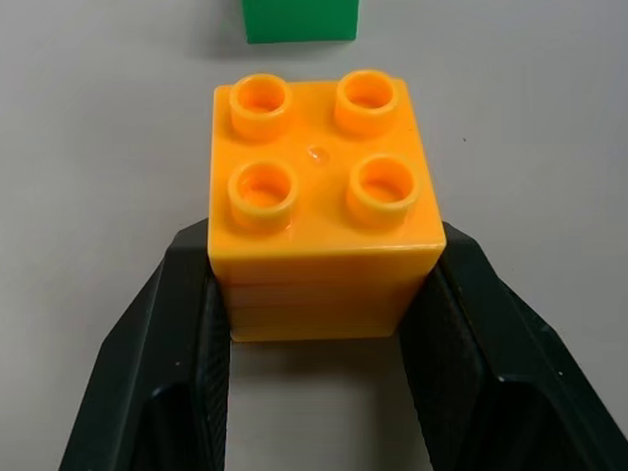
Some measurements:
Measured across, the yellow-orange cube comes to 3.3 cm.
